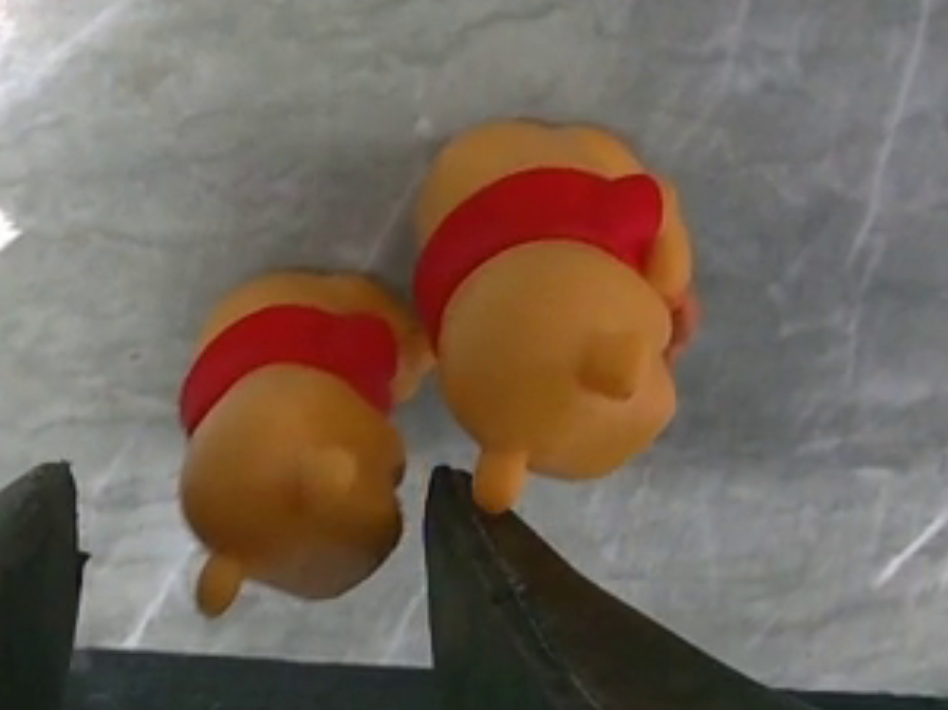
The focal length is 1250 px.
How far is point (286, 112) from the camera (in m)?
0.16
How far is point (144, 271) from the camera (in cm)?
16.7
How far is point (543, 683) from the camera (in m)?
0.08
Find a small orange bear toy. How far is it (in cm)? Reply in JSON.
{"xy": [309, 359], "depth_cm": 14.7}
